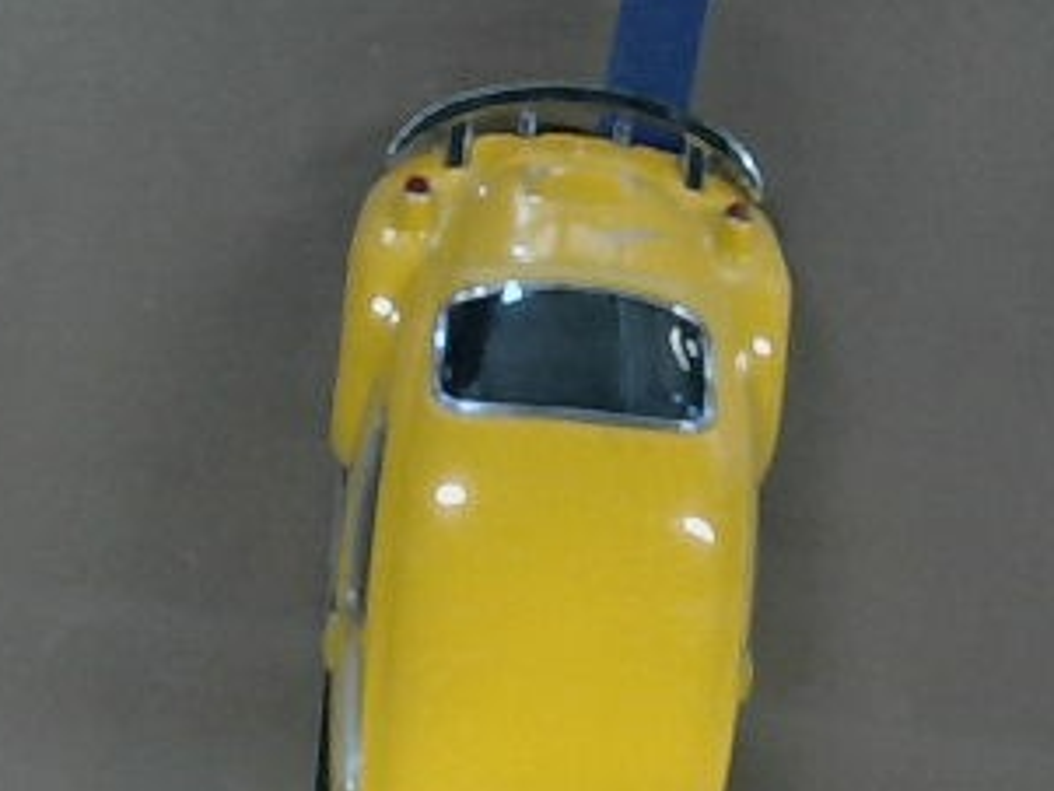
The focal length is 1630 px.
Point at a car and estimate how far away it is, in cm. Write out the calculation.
Location: (565, 299)
Opposite edges: (326, 616), (748, 662)
Size in the image = √((748 − 326)² + (662 − 616)²) = 424 px
Actual size ≈ 4.3 cm
Distance from the camera = focal length × actual size ÷ size in the image = 1630 × 4.3 ÷ 424 = 16.5 cm
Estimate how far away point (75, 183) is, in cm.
18.9
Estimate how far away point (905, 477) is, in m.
0.194
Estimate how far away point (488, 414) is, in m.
0.158
